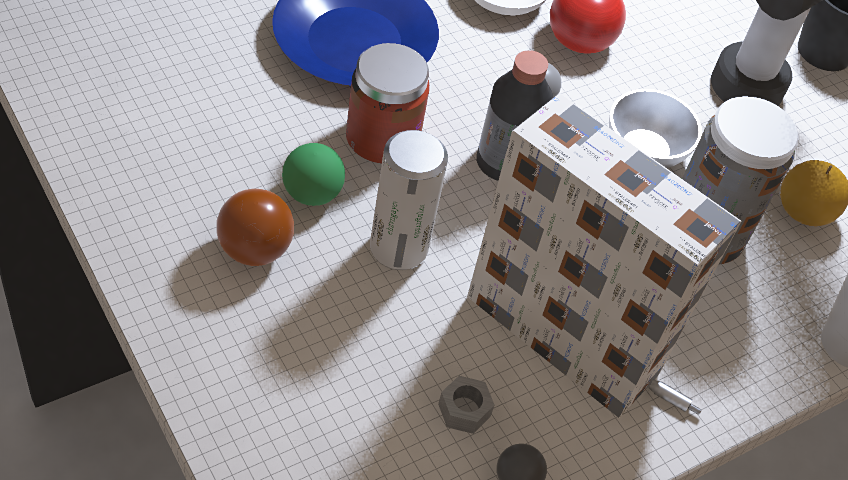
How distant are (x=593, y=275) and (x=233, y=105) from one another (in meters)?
0.43

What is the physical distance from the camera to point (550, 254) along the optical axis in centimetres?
96.7

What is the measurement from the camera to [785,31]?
119.8 cm

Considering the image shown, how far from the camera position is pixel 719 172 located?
1.05m

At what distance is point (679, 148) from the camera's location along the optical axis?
1212 mm

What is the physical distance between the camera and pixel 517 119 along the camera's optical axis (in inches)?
43.44

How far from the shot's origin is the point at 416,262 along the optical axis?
1.09 metres

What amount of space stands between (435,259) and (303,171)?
142mm

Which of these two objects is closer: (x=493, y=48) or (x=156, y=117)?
(x=156, y=117)

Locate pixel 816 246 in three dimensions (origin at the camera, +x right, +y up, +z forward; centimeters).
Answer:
(37.4, -0.6, 117.4)

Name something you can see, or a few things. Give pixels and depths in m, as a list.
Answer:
- can (407, 199): 1.011 m

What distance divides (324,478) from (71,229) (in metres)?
0.32

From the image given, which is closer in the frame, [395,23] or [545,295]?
[545,295]

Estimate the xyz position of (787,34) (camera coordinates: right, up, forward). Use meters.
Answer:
(0.355, 0.201, 1.201)

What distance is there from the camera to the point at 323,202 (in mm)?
1105

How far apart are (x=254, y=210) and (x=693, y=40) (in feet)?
1.83

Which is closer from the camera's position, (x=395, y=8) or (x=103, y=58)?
(x=103, y=58)

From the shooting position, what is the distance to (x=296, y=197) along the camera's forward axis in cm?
110.0
